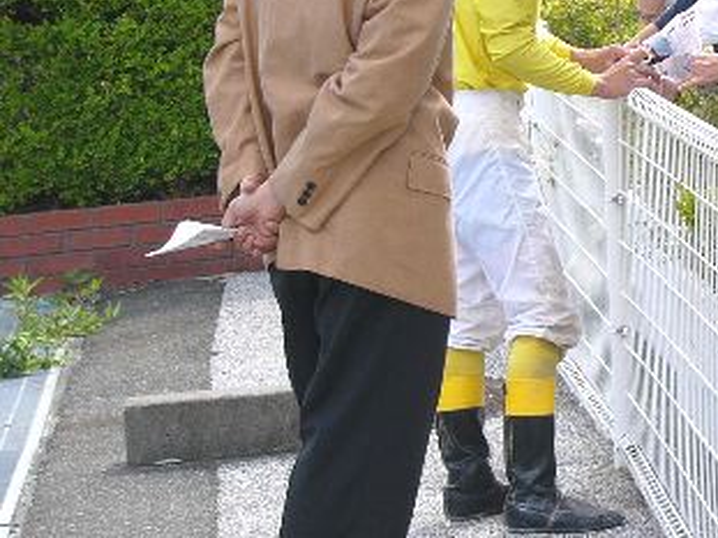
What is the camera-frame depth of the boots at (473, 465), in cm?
792.0
